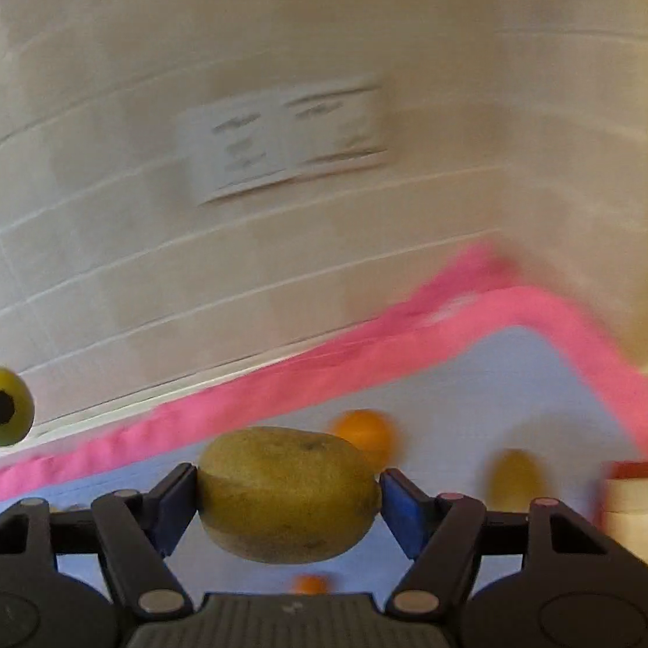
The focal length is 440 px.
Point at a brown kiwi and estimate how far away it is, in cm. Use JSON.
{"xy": [286, 494], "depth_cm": 11.1}
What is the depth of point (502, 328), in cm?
39.8
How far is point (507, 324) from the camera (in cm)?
39.4
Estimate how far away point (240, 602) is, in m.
0.06
